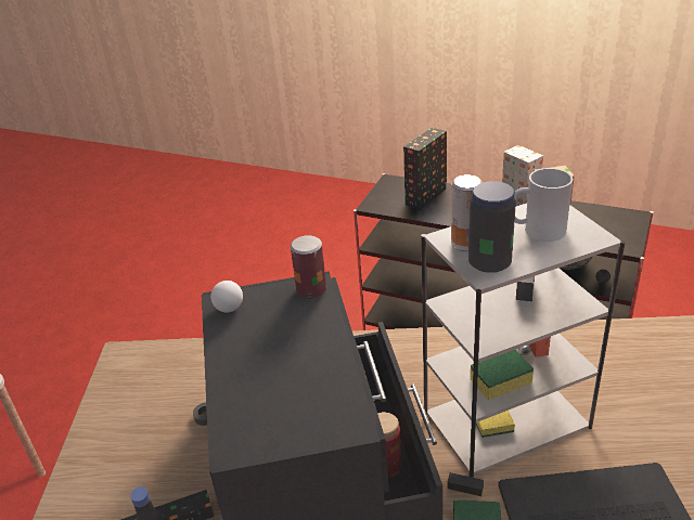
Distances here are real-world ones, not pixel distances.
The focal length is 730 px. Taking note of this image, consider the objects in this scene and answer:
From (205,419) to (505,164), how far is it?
1.160 m

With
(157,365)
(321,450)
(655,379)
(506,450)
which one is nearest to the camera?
(321,450)

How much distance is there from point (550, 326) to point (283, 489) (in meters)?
0.582

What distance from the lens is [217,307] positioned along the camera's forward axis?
150.2 centimetres

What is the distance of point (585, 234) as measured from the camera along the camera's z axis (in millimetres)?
1362

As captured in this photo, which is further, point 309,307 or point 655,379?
point 655,379

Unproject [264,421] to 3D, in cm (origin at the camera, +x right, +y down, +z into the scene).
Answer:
(-14.6, 28.4, 127.5)

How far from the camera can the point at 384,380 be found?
67.75 inches

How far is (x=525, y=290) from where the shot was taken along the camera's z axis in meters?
1.454

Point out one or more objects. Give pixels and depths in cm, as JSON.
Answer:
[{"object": "can", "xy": [461, 210], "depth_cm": 129.3}, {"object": "ball", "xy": [227, 296], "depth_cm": 149.0}, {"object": "block", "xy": [465, 484], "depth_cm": 149.0}, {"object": "sponge", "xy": [503, 374], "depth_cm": 147.4}]

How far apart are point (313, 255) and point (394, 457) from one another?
1.455ft

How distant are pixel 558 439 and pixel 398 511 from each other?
17.12 inches

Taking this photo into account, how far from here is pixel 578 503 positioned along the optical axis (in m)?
1.451

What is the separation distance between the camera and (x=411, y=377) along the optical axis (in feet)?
5.835

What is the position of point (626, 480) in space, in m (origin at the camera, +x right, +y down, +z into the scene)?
(0.558, 0.442, 1.488)

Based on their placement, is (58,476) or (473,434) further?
(58,476)

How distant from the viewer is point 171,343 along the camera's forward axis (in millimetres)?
1940

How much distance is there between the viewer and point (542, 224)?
1.334 meters
